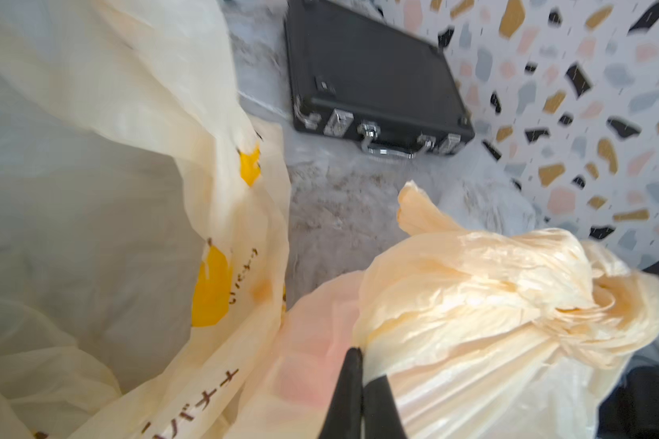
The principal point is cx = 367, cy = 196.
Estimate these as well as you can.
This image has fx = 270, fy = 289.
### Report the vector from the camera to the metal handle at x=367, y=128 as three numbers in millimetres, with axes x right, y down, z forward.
(4, -99, 360)

